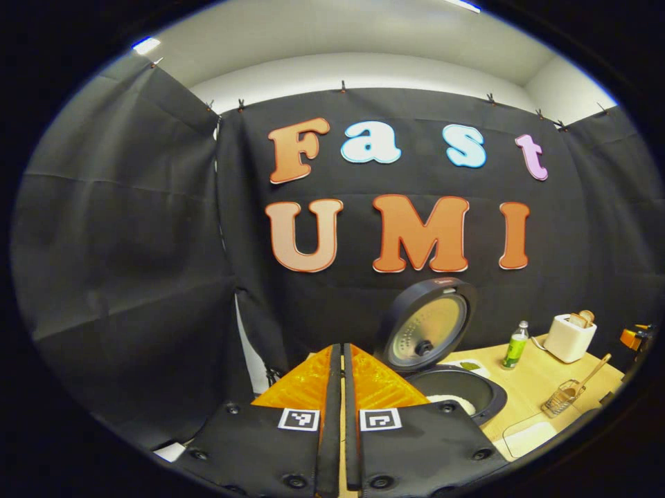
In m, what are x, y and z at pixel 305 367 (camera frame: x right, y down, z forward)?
(-0.016, 0.078, 0.112)

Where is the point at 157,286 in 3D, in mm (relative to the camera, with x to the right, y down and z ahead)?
(-564, 132, 540)

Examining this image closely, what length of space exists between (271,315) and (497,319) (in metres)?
1.03

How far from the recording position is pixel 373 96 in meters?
0.77

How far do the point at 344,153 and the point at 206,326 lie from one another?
0.95 meters

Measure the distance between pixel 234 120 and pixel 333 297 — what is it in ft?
3.61

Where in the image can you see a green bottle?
(517, 345)

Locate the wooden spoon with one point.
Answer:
(600, 364)

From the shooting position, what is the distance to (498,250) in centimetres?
70.4

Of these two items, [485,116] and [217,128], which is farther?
[217,128]

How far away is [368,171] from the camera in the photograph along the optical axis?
79.3 centimetres

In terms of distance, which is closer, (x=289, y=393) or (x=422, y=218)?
(x=289, y=393)

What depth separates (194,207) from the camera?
77.1cm

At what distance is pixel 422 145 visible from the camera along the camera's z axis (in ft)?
2.45

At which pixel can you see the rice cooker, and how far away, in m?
(457, 394), 0.329 m

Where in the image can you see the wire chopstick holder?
(561, 399)

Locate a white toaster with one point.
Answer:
[569,337]

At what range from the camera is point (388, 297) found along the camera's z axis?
80.5 centimetres

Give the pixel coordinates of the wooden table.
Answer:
(535, 380)

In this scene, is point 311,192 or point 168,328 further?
point 311,192

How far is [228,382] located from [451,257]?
1136 millimetres

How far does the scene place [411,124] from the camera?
0.75m

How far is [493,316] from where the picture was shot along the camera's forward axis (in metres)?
0.72
